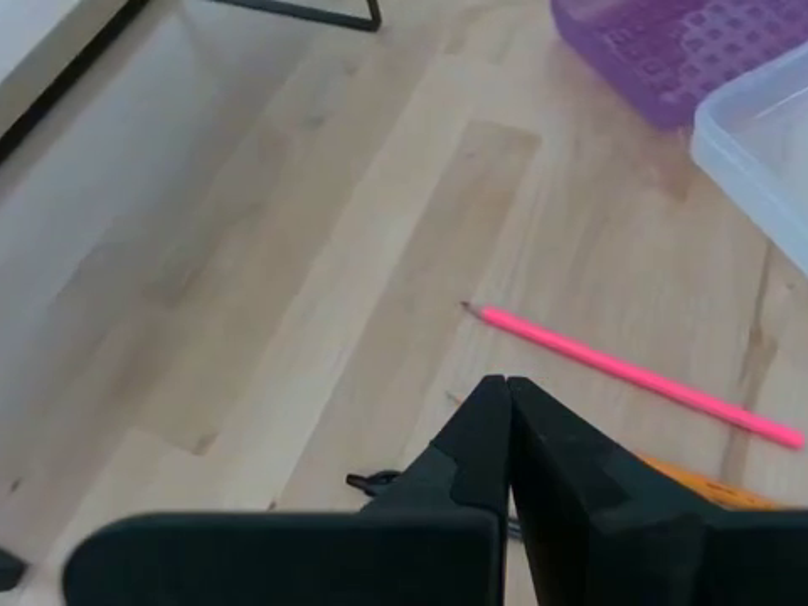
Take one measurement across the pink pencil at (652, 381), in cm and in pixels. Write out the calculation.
Actual span ≈ 17.2 cm
Opposite edges: (462, 304), (804, 443)
Span in the image = √((804 - 462)² + (443 - 304)²) = 369 px
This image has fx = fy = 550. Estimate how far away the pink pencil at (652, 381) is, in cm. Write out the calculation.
Distance from the camera = focal length × actual span / span in the image = 550 × 17.2 / 369 = 25.6 cm
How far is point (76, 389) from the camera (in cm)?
29.1
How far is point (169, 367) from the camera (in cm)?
29.2
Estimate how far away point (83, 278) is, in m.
0.323
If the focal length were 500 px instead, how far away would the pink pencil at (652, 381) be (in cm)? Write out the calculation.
Distance from the camera = focal length × actual span / span in the image = 500 × 17.2 / 369 = 23.3 cm
